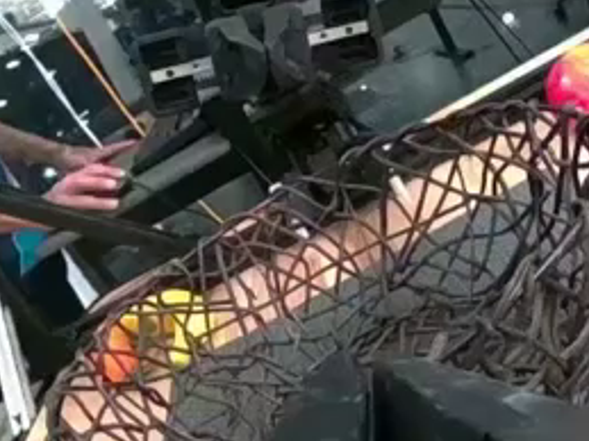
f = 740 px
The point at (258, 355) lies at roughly 56.9 centimeters from the camera.
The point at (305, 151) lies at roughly 75.8 centimeters from the camera.
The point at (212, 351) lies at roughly 63.0 centimeters from the camera.
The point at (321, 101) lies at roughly 73.0 centimeters from the camera.
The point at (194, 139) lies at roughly 125.3 centimeters from the camera.
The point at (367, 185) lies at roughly 74.9 centimeters from the camera.
